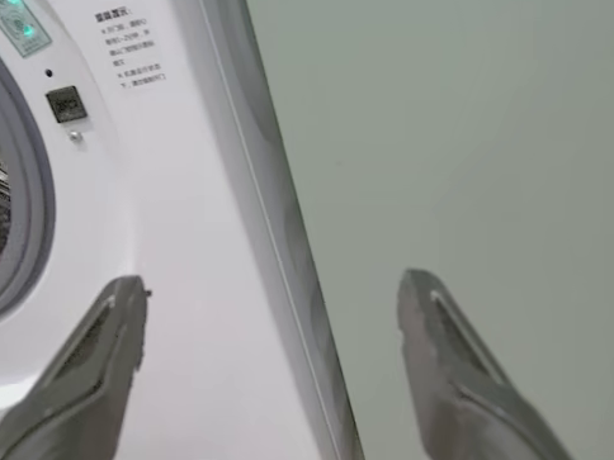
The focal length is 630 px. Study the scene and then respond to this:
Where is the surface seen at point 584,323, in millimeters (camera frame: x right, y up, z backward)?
(199, -68, -465)

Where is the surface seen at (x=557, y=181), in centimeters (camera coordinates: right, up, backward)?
(15.9, 3.1, -40.4)

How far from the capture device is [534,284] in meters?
0.45

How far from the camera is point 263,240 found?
1.448 feet

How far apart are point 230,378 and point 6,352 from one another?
0.681ft

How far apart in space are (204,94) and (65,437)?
32.3 cm

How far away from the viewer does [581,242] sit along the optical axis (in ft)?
1.41

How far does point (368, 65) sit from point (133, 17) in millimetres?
141

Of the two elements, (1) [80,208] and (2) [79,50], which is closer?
(2) [79,50]

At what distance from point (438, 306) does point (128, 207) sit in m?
0.36

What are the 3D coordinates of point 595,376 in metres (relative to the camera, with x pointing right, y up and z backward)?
(0.219, -0.112, -0.493)

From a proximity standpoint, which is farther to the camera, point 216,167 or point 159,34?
point 216,167

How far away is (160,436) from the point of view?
21.89 inches

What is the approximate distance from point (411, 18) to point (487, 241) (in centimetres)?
16.3

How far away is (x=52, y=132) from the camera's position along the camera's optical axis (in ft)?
1.37

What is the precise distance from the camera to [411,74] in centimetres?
36.9

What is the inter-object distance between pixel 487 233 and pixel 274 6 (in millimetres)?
206

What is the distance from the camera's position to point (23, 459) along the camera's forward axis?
69 mm

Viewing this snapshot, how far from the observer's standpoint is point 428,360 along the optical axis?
0.300 feet

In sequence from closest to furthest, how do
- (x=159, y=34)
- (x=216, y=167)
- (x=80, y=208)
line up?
(x=159, y=34) → (x=216, y=167) → (x=80, y=208)

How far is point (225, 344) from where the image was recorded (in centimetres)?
48.7

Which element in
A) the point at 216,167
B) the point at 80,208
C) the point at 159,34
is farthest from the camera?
the point at 80,208

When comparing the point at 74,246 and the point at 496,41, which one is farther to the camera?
the point at 74,246
